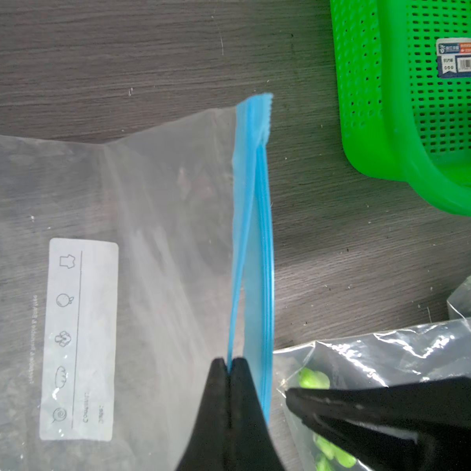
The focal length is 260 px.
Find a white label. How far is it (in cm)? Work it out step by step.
Position in the image: (82, 275)
Opposite edges: (75, 439), (83, 239)
Span in pixels = sqrt((83 - 75)^2 + (439 - 239)^2) = 200 px
Physical span ≈ 13.7 cm
Depth = focal length * physical span / span in pixels = 260 * 13.7 / 200 = 17.8 cm
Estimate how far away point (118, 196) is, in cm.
19.4
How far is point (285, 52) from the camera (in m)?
0.220
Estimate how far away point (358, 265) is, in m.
0.241
